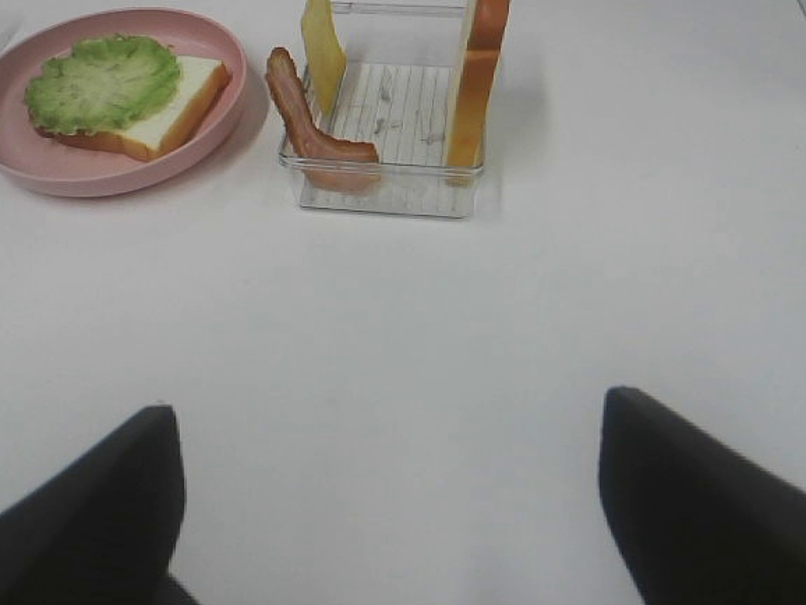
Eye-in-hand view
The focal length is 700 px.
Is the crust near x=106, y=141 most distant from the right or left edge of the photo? right
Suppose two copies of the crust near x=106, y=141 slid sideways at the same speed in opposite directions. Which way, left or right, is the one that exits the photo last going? right
